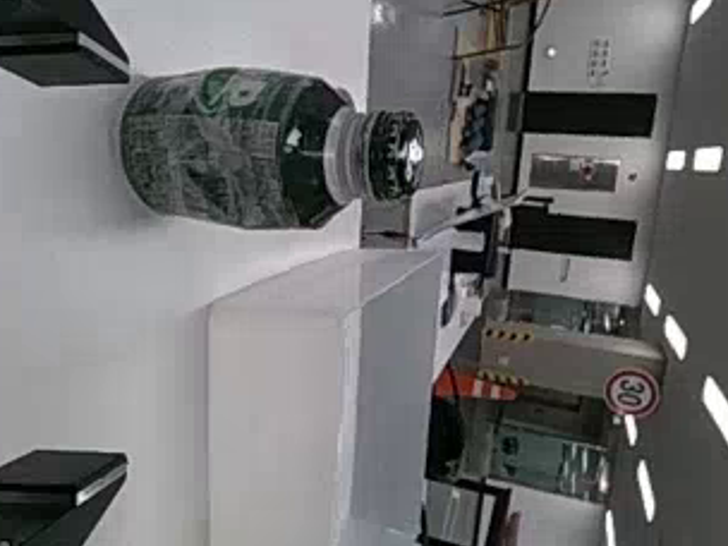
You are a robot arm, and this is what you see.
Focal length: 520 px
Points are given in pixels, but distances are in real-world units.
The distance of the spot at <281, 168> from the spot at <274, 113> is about 0.022 metres.
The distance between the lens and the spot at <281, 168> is 0.207 metres.
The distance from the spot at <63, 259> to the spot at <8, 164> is 0.044 metres.
